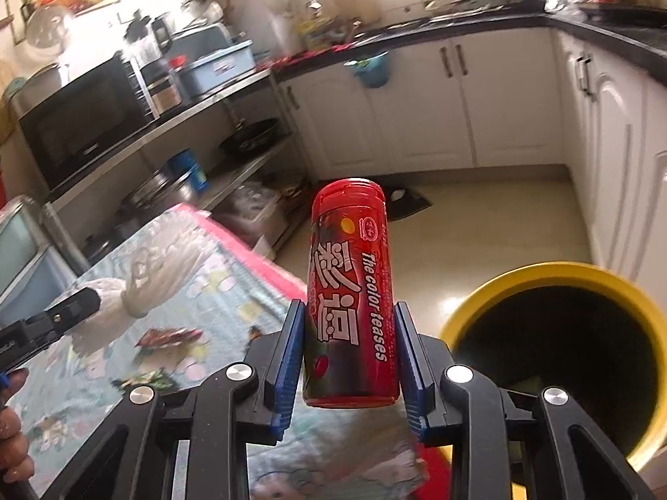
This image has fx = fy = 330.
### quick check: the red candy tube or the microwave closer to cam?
the red candy tube

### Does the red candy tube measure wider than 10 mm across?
yes

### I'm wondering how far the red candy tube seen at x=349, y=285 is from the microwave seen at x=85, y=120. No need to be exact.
~1027 mm

